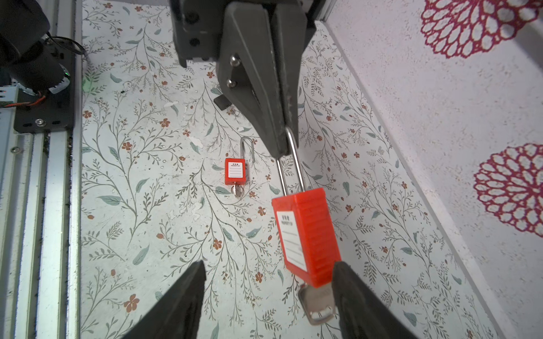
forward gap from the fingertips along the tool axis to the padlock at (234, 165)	26.8 centimeters.
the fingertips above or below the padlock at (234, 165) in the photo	Below.
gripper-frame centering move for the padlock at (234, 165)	6.4 centimeters left; 8.1 centimeters down.
